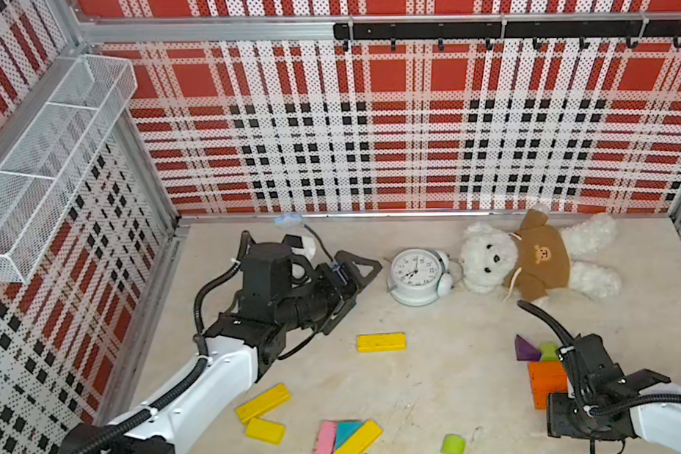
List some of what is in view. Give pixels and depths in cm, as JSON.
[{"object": "purple triangle block", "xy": [524, 352], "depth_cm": 99.7}, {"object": "small yellow block", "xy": [263, 431], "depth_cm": 90.7}, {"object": "black hook rail", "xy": [632, 31], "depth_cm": 90.6}, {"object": "white wire basket shelf", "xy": [1, 235], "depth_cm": 69.5}, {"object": "white teddy bear brown hoodie", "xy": [543, 254], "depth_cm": 106.3}, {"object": "green half-cylinder block", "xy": [455, 447], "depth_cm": 89.5}]
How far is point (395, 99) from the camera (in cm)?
105.7
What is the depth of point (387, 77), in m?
1.017
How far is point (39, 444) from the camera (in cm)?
83.1
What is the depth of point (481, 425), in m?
0.918
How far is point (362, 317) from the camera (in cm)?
105.4
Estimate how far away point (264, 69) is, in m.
0.995
